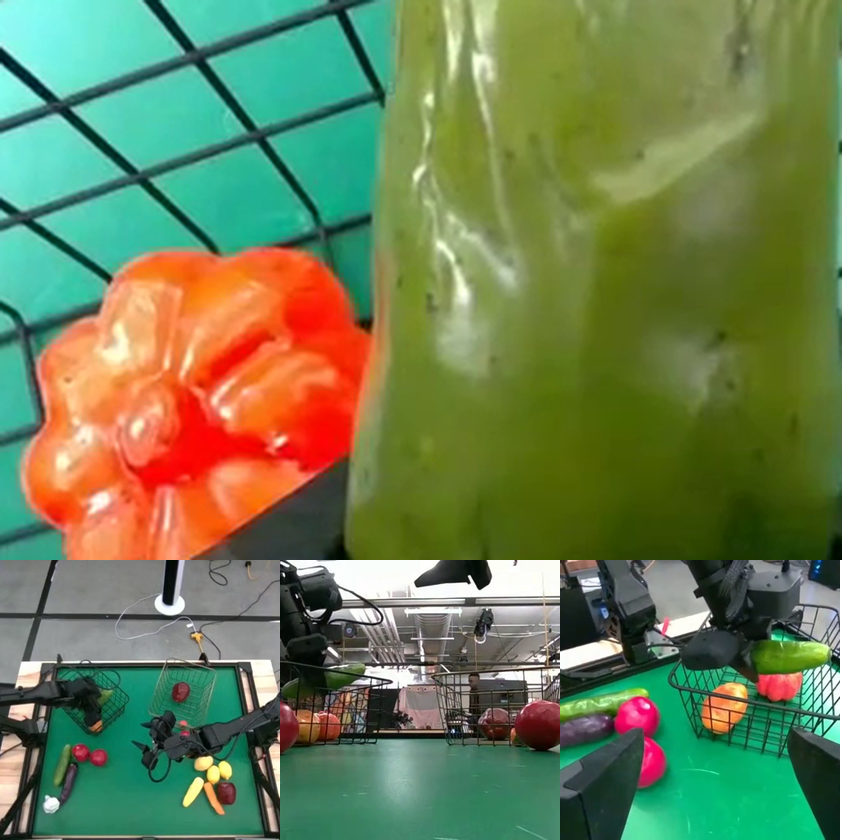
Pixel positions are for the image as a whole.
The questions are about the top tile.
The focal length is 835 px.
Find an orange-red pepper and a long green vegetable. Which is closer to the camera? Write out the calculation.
Orange-red pepper: pixel (183, 448), depth: about 15.0 cm
Long green vegetable: pixel (594, 346), depth: about 6.5 cm
Depths: 6.5 < 15.0
Closer: long green vegetable
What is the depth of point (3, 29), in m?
0.23
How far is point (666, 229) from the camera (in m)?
0.06
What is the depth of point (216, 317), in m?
0.16
